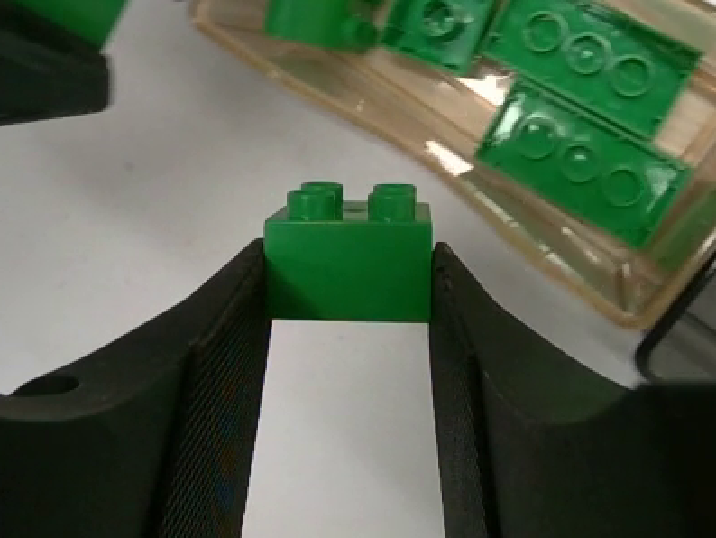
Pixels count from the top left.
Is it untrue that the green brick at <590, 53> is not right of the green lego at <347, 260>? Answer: yes
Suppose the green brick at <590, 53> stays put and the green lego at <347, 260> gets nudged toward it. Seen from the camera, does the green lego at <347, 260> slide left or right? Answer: right
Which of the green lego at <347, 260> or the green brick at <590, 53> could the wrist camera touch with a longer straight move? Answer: the green brick
